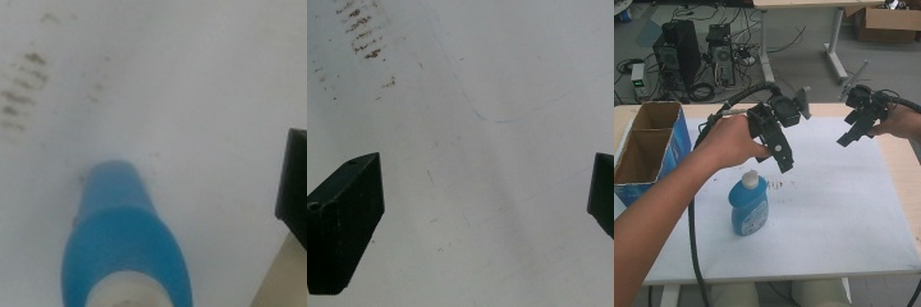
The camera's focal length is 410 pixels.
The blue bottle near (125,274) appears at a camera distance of 14 centimeters.
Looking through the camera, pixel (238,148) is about 33 centimeters away.
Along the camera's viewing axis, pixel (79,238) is 16 centimeters out.
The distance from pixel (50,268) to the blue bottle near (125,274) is 20 centimeters.
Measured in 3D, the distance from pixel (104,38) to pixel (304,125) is 17 centimeters.
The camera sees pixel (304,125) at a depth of 33 centimeters.
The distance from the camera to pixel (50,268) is 32 centimeters.
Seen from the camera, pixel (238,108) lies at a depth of 33 centimeters.
